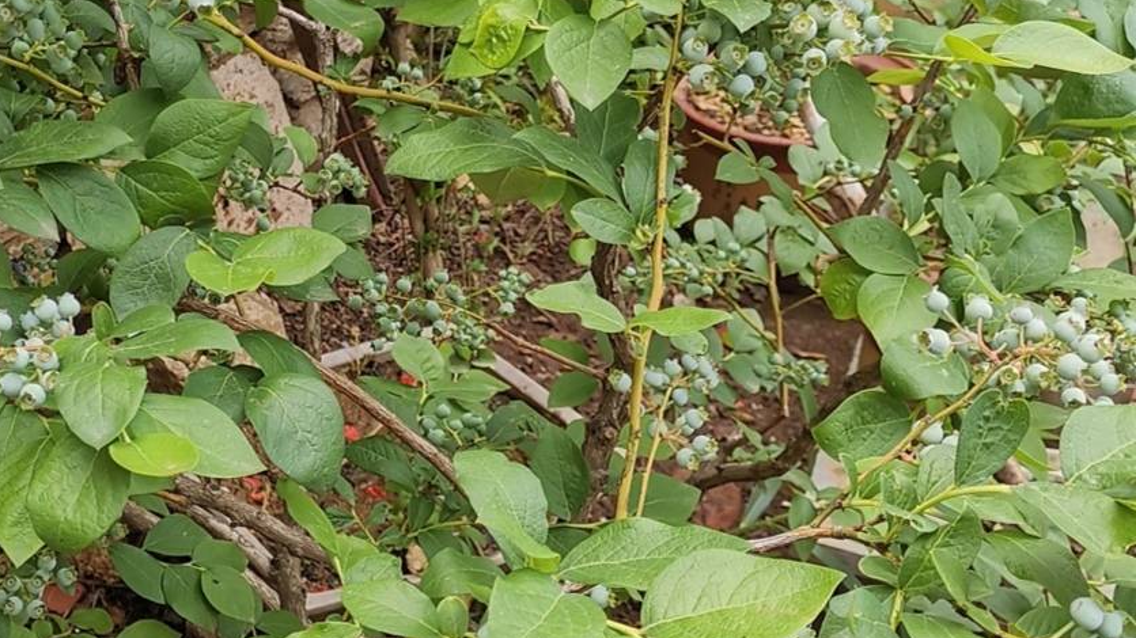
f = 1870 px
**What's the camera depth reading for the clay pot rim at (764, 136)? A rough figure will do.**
163 cm

